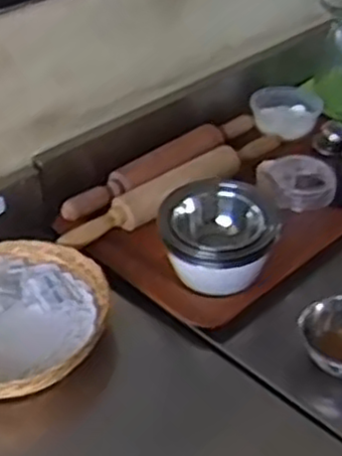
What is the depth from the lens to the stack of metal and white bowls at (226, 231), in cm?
89.8
